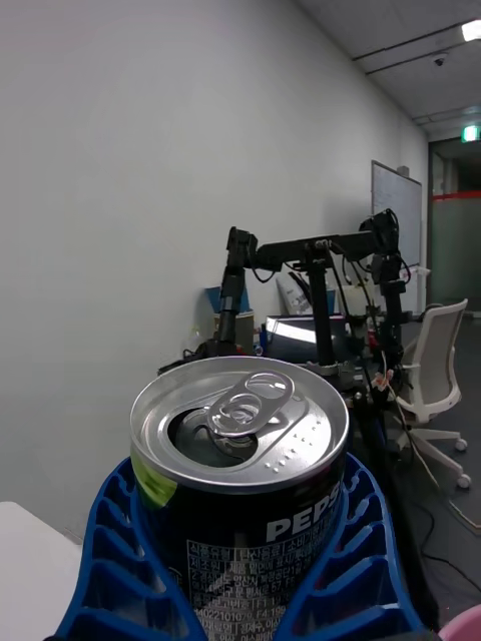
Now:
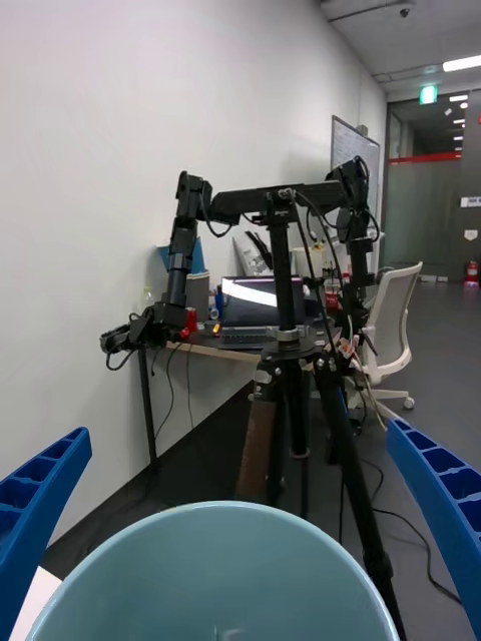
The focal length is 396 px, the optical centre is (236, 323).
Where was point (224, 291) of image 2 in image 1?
[268, 329]
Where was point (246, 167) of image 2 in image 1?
[288, 212]
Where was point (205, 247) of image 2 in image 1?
[250, 289]
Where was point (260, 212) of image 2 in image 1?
[299, 260]
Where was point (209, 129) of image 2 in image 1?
[254, 180]
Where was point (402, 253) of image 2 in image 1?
[451, 290]
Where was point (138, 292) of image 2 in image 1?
[187, 331]
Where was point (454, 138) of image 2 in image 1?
out of view
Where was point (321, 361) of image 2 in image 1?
[358, 394]
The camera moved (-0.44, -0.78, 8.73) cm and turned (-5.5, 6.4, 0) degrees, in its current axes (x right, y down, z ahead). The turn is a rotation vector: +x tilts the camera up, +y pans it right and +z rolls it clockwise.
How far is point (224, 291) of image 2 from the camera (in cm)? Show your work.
Same point in image 1: (268, 329)
Lens distortion: small
With the camera's turn undone = (268, 329) rotated by (5.5, -6.4, 0) degrees = (224, 291)
Parallax in x = 224 - 224 = 0 px, too small to triangulate
Depth by eye ~ 171.1 cm
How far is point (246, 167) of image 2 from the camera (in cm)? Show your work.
Same point in image 1: (288, 212)
Lens distortion: small
With the camera's turn undone = (288, 212) rotated by (5.5, -6.4, 0) degrees = (244, 171)
Parallax in y = 171 - 167 = 4 px, too small to triangulate
Depth by eye ~ 244.7 cm
